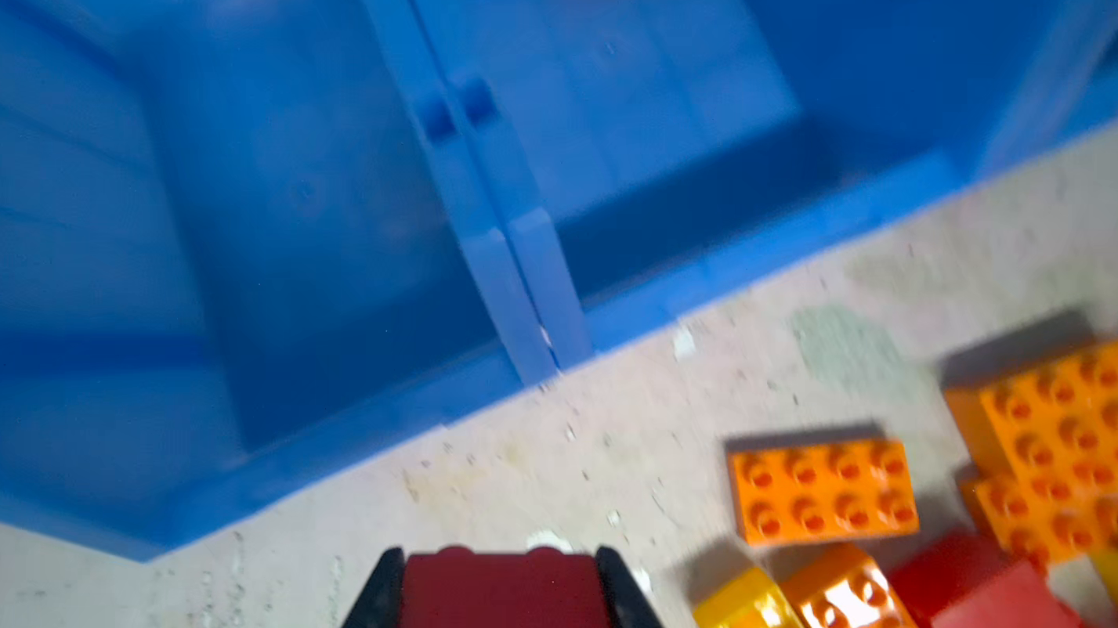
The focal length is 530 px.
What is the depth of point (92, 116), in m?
0.219
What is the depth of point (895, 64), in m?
0.172
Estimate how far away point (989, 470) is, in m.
0.198
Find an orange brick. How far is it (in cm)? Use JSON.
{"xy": [826, 492], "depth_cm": 19.9}
